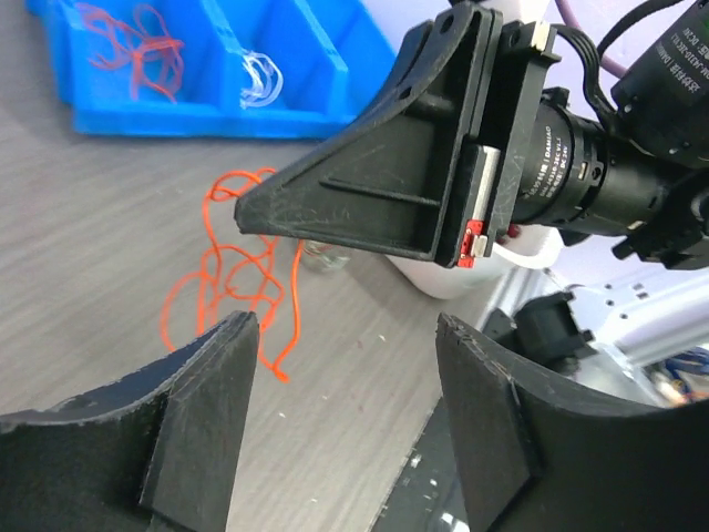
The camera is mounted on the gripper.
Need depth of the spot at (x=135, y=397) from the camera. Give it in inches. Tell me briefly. 3.0 inches or so.
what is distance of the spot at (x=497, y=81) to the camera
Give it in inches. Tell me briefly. Close to 6.8 inches.
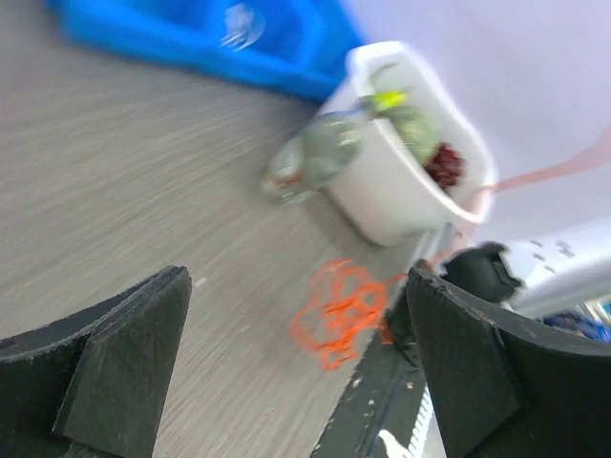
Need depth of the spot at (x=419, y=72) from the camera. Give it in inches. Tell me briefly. 26.8 inches or so.
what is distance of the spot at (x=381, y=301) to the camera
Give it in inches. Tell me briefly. Close to 20.6 inches.
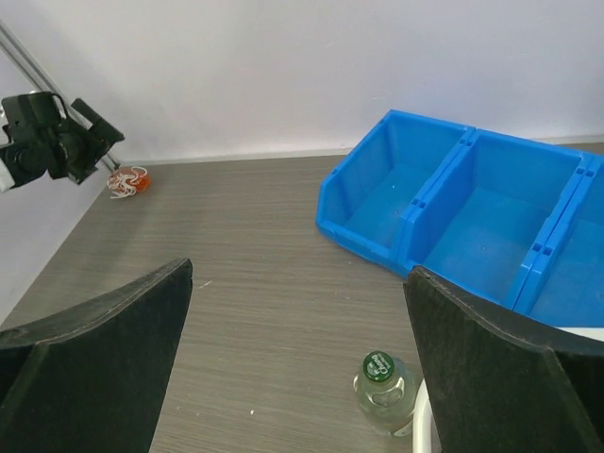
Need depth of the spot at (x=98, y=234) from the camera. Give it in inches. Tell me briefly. 32.2 inches or so.
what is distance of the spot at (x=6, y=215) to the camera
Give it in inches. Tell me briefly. Close to 31.1 inches.
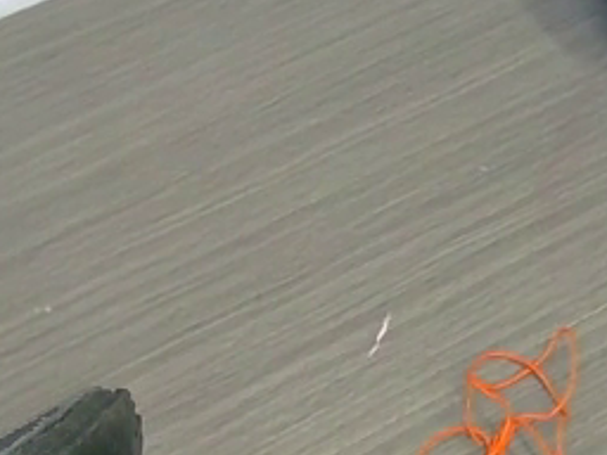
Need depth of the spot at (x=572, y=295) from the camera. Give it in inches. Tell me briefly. 17.6 inches or so.
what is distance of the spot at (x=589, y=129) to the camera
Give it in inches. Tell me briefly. Close to 19.7 inches.
